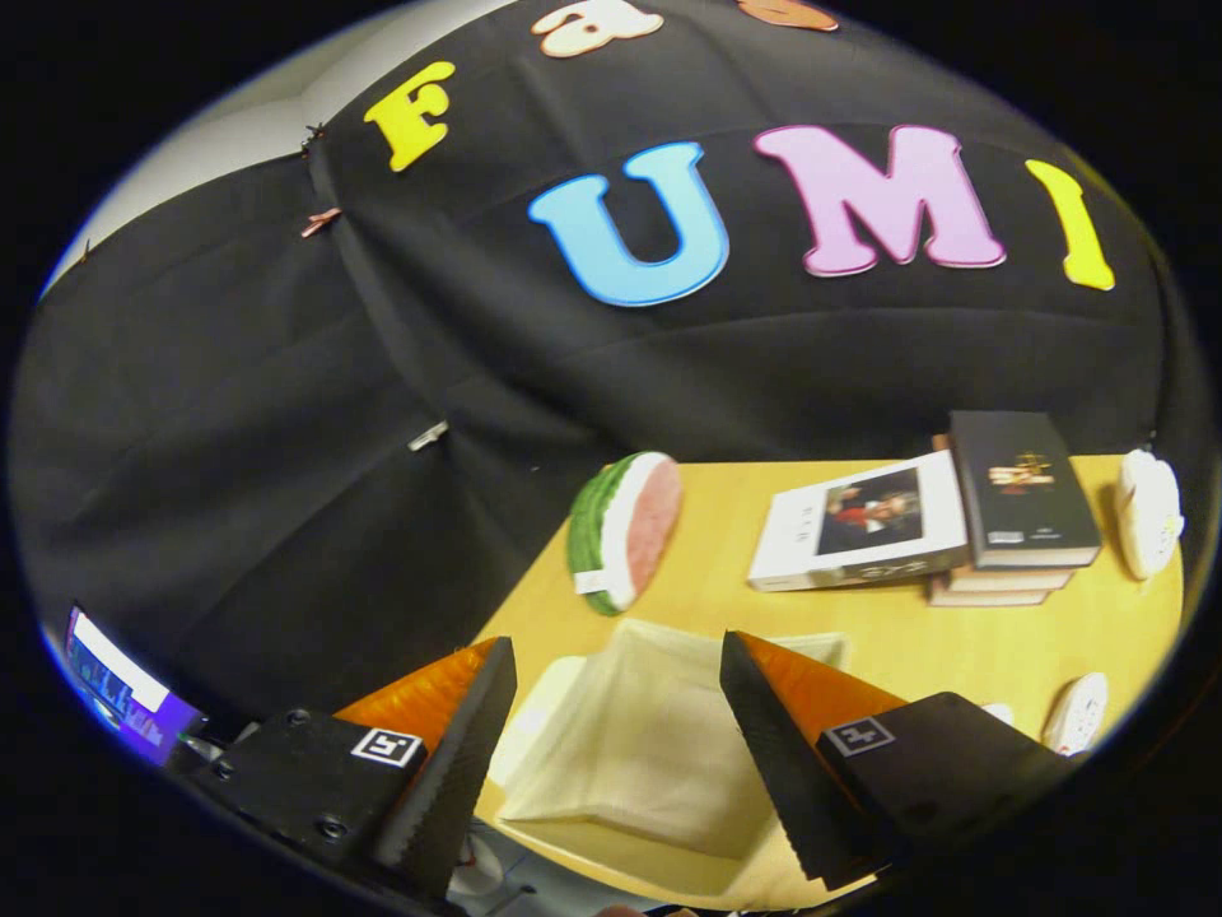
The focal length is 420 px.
the toy watermelon slice at pixel x=626, y=529 breadth (mm)	158
depth of the wooden table at pixel x=940, y=637 (mm)	338
the wooden table at pixel x=940, y=637 distance from the toy watermelon slice at pixel x=626, y=529 (mm)	455
the toy watermelon slice at pixel x=626, y=529 depth from viewpoint (mm)	588
